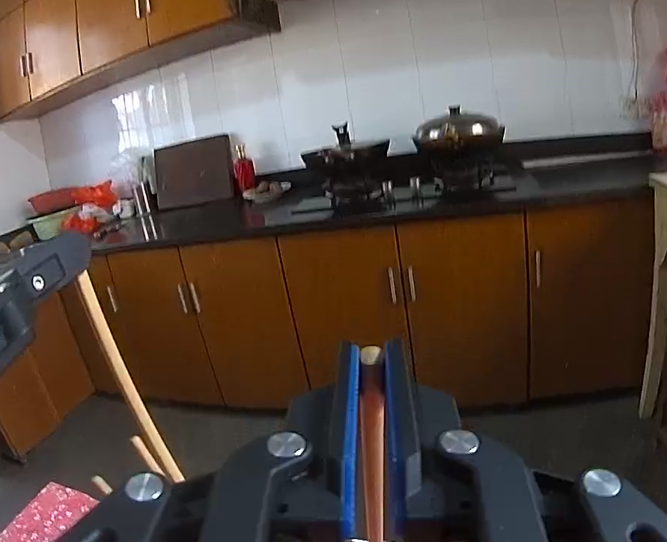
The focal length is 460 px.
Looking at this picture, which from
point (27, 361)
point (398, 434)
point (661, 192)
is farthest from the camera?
point (27, 361)

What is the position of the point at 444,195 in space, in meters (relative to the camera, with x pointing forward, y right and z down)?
(1.364, 0.337, -0.231)

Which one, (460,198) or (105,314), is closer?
(460,198)

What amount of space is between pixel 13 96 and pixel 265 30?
136.2 centimetres

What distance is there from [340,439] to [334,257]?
51.34 inches

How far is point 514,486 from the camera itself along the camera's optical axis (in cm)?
6.6

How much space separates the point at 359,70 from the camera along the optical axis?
1.703 metres

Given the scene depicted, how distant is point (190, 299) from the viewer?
1.588 meters

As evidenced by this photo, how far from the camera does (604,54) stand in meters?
1.417

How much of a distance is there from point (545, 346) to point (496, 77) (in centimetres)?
101.8

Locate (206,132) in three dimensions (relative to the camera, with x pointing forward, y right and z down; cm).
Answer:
(196.2, -58.3, -61.7)

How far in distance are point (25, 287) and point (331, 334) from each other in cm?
137.1

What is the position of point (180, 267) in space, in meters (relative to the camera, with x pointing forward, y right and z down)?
(1.549, -0.537, -0.007)

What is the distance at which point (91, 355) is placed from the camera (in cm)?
188.4

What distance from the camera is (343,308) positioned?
144.4 centimetres

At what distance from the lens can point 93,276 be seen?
1.696m

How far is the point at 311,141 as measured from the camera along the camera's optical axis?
185.0cm

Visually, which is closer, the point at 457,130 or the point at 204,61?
the point at 457,130

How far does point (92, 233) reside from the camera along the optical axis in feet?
6.202

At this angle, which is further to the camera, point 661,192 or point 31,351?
point 31,351

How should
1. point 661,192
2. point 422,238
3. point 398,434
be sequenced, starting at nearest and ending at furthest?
point 398,434
point 661,192
point 422,238

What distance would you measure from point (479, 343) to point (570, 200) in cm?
51.9

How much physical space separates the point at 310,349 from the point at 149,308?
0.647m
